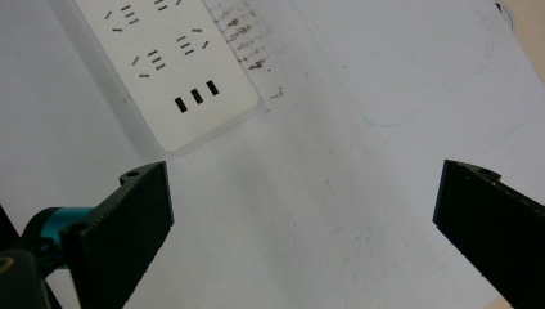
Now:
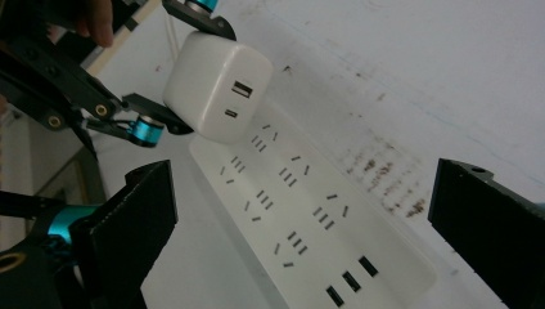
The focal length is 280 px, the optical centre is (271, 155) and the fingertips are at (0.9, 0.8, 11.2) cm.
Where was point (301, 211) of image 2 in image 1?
[166, 35]
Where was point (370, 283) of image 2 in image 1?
[211, 100]
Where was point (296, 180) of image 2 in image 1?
[166, 7]
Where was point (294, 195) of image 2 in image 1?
[162, 19]
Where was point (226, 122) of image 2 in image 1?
out of view
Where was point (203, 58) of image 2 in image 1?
out of view
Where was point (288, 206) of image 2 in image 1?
[154, 27]
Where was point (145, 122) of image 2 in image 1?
out of view
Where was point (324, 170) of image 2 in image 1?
[195, 5]
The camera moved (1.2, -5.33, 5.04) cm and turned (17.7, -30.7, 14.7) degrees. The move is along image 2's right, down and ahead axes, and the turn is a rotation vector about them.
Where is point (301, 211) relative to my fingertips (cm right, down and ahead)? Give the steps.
Match in image 1: (166, 35)
Lens distortion: small
Without the rotation = (166, 35) rotated by (-17.7, 30.7, -14.7) degrees = (309, 141)
Shift in y = 141 - 211 = -70 px
Pixels from centre = 141 - 155 = -14 px
Depth = (focal length × move down - pixels from centre × move ahead) / shift = (280 × (-5.33) - (-14) × 5.04) / (-70) = (-1492.4 - (-70.56)) / (-70) = -1421.84 / (-70) = 20.3 cm
Right of the camera = (x - centre x) × depth / focal length = (301 - 271) × 20.3 / 280 = 2.2 cm
Down from the camera = (y - centre y) × depth / focal length = (211 - 155) × 20.3 / 280 = 4.1 cm
Offset = (right, down, depth) - fingertips = (2.2, 4.1, 20.3) - (0.9, 0.8, 11.2) = (1.3, 3.3, 9.1) cm
If I closed now, would that point be between the fingertips? no
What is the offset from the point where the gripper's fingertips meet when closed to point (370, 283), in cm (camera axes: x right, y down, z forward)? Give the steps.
Match in image 1: (211, 100)
Lens distortion: small
Without the rotation = (211, 100) rotated by (-17.7, 30.7, -14.7) degrees = (364, 185)
Shift in y = 185 - 283 = -98 px
Pixels from centre = 185 - 155 = 30 px
Depth = (focal length × move down - pixels from centre × move ahead) / shift = (280 × (-5.33) - 30 × 5.04) / (-98) = (-1492.4 - 151.2) / (-98) = -1643.6 / (-98) = 16.8 cm
Right of the camera = (x - centre x) × depth / focal length = (370 - 271) × 16.8 / 280 = 5.9 cm
Down from the camera = (y - centre y) × depth / focal length = (283 - 155) × 16.8 / 280 = 7.7 cm
Offset = (right, down, depth) - fingertips = (5.9, 7.7, 16.8) - (0.9, 0.8, 11.2) = (5.0, 6.9, 5.6) cm
If I closed now, would that point be between the fingertips? no
